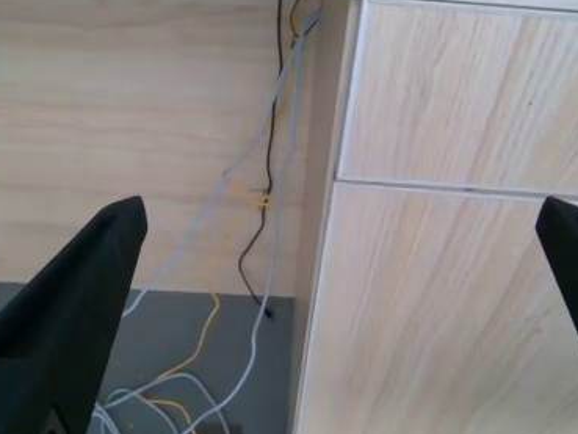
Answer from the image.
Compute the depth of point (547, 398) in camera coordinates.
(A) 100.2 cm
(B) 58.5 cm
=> B
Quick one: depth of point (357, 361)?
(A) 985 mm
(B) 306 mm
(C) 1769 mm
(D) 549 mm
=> D
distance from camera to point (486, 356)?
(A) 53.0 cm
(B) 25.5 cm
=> A
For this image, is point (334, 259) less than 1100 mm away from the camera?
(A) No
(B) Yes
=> B
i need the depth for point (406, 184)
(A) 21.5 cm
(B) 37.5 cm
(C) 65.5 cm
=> B
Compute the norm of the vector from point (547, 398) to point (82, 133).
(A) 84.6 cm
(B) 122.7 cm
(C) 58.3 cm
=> A
